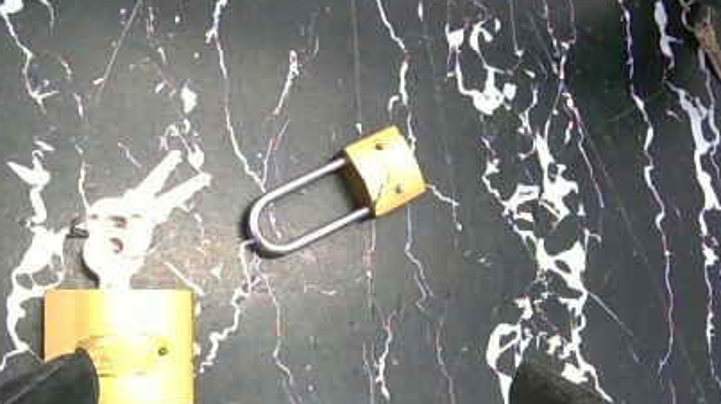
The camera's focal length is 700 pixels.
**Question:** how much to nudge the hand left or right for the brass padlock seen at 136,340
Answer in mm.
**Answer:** left by 53

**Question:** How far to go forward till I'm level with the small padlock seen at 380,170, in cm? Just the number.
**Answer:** 12.5

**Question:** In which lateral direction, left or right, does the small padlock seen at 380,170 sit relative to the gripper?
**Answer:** right

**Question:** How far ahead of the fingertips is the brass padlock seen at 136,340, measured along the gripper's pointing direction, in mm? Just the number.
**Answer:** 50

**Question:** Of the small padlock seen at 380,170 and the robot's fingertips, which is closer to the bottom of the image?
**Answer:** the robot's fingertips

